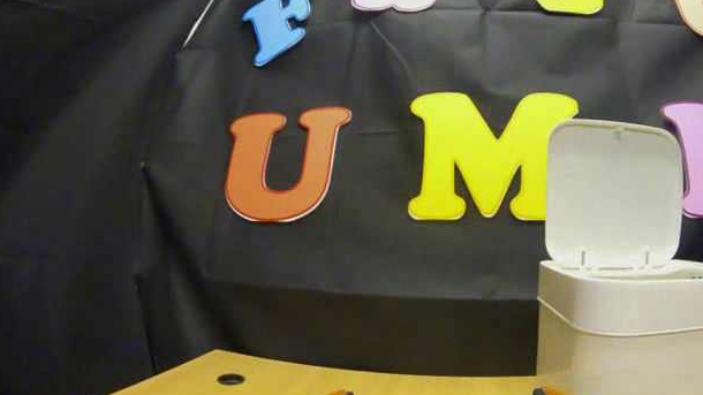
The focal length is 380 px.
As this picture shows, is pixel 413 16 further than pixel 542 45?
Yes

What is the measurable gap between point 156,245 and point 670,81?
1.282 meters

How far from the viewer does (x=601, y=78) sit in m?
0.634

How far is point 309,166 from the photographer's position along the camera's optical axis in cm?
75.4

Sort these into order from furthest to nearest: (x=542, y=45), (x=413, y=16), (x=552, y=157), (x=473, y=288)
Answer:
(x=413, y=16) > (x=542, y=45) > (x=473, y=288) > (x=552, y=157)

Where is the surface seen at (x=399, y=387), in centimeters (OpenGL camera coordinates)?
(6.4, -35.9, -53.8)

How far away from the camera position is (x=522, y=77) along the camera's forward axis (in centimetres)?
67.9

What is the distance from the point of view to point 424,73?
741 millimetres

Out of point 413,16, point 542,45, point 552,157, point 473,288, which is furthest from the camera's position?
point 413,16

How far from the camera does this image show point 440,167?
0.677 m

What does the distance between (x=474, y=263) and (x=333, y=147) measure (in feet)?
1.248

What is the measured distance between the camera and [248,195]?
77.0 cm

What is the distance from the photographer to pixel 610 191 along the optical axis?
350mm

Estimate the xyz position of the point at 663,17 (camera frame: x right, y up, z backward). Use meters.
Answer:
(0.764, 0.618, -0.619)

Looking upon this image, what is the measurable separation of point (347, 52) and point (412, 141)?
12.34 inches

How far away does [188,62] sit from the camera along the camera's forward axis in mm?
900

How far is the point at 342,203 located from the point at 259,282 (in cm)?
24.5

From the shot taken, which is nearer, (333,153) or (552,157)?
(552,157)

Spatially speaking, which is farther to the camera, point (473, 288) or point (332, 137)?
point (332, 137)

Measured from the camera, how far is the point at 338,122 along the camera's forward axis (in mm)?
767

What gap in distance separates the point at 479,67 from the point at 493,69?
0.097 ft

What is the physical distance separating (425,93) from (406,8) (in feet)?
0.970

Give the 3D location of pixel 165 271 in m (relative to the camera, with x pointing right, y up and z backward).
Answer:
(-0.453, -0.172, -0.784)
